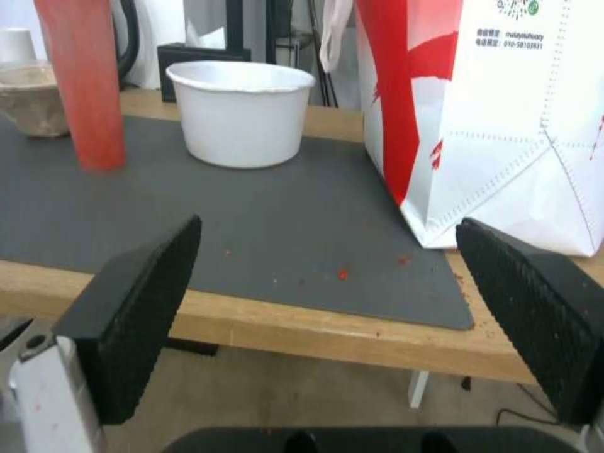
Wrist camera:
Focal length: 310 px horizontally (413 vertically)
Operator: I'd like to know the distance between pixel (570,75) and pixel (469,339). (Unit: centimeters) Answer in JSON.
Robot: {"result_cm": 20.5}
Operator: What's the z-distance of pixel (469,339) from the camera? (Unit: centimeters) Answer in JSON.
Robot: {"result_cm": 23.8}
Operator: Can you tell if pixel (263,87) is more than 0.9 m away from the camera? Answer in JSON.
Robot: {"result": false}
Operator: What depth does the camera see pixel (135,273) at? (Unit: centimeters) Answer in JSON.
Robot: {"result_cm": 8.3}
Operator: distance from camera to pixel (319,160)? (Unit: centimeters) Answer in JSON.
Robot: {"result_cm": 52.2}
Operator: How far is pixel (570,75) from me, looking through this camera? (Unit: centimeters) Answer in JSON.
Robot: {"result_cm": 27.4}
